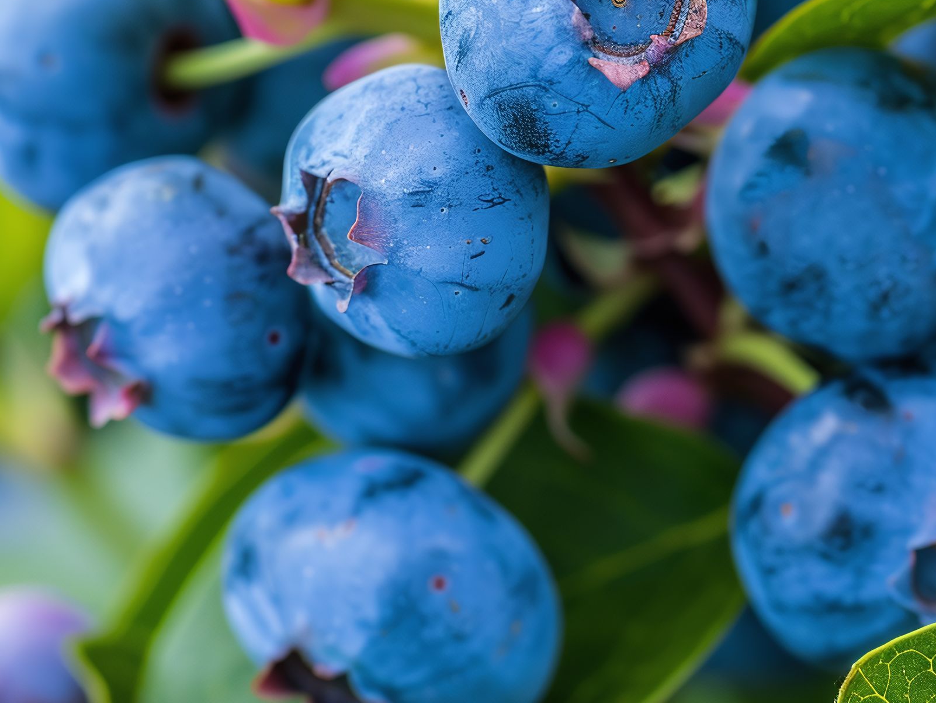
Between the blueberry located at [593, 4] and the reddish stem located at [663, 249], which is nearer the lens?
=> The blueberry.
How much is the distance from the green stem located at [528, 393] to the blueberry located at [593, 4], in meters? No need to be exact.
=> It comes to 0.03 meters.
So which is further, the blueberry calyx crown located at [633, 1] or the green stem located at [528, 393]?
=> It's the green stem.
